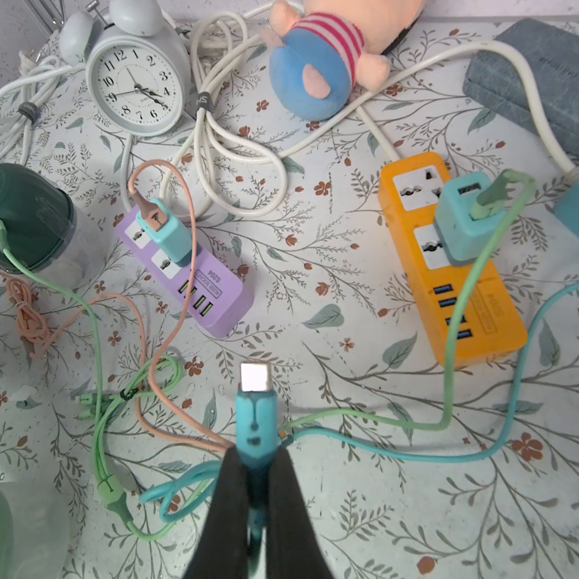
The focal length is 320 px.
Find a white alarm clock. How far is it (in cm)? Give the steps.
Location: (137, 57)
Opposite edges: (86, 68), (188, 68)
Size in pixels = 188 - 86 = 102 px
Actual size ≈ 10.6 cm
Depth = focal length * actual size / size in pixels = 320 * 10.6 / 102 = 33.3 cm
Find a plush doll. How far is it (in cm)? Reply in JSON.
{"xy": [326, 45], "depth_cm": 29.6}
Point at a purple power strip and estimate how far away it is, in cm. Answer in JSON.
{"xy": [220, 302], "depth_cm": 27.2}
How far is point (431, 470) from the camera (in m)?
0.219
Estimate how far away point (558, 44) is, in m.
0.279
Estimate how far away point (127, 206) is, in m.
0.373
